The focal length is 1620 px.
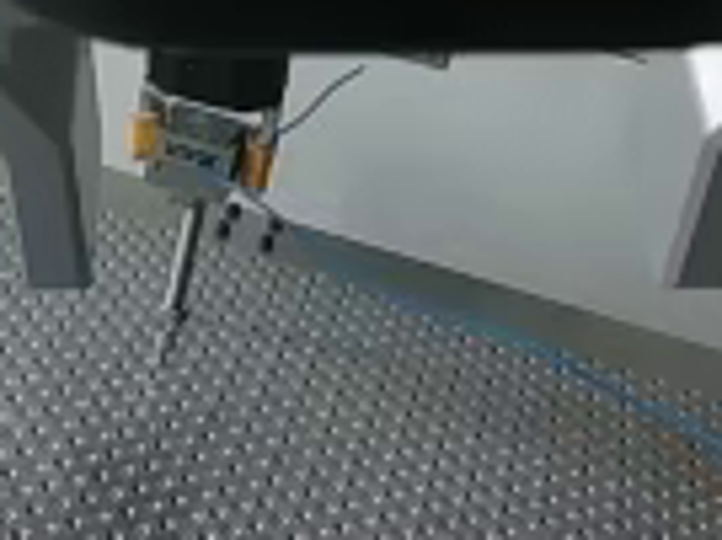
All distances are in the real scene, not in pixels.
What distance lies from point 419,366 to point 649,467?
14.3cm

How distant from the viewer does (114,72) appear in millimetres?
1555

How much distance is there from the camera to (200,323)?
0.95 m

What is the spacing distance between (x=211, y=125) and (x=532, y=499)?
26.2 cm

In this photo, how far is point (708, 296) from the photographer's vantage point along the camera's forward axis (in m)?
1.55

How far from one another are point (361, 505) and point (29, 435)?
17.3 centimetres

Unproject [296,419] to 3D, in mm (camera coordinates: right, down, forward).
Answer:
(-35, 82, 891)

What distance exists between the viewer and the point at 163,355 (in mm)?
911

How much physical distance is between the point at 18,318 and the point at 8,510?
0.17 meters

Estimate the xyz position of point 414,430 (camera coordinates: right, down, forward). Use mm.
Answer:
(29, 89, 909)

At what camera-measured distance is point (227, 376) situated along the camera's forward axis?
90.9cm

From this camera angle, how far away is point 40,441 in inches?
32.05

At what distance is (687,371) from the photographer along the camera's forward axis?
40.95 inches

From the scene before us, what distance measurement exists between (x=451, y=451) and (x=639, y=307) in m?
0.71

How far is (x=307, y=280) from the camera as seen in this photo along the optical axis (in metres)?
1.03

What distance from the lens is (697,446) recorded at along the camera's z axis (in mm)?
966

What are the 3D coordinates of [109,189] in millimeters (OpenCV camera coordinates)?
(-167, -53, 1071)
